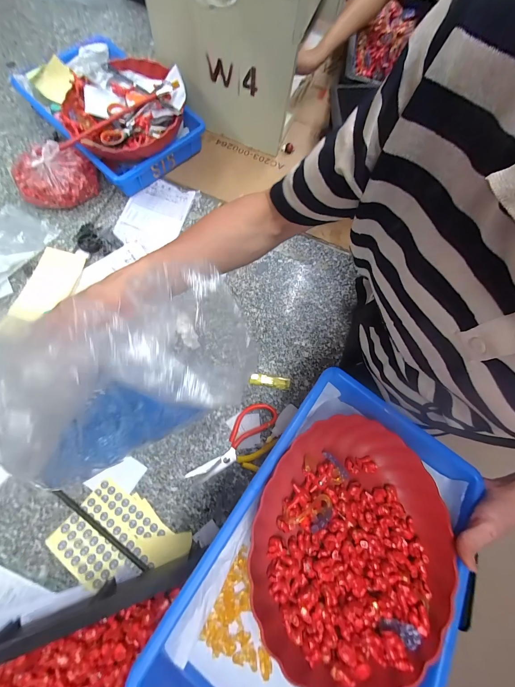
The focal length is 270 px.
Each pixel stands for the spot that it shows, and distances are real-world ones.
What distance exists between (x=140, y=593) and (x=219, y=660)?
12.7 centimetres

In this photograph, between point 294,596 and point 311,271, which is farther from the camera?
point 311,271

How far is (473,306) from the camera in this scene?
20.9 centimetres

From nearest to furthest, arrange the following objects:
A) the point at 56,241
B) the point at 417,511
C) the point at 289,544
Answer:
1. the point at 289,544
2. the point at 417,511
3. the point at 56,241

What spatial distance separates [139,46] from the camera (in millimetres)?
727

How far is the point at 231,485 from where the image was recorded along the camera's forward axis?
1.562ft

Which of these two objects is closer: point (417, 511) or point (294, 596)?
point (294, 596)

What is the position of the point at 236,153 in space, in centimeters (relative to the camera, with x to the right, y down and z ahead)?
(-5.1, -47.0, 65.6)

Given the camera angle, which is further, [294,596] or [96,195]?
[96,195]

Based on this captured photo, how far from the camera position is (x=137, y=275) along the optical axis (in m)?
0.28

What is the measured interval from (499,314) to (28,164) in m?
0.78

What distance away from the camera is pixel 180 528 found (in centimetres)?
45.2

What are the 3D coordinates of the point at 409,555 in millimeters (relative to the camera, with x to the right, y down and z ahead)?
(184, 255, 326)

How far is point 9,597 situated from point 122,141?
0.79 m

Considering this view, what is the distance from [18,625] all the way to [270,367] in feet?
1.69

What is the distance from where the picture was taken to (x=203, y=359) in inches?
20.73

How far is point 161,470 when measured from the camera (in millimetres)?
470

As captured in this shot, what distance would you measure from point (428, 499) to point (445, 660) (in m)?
0.14

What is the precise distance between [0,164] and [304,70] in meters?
0.71

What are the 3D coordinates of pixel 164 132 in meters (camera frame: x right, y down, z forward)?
(-0.184, -0.419, 0.528)

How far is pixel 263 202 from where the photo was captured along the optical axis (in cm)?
32.0

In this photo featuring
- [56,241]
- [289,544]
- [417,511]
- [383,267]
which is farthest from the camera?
[56,241]

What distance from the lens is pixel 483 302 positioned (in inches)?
7.89
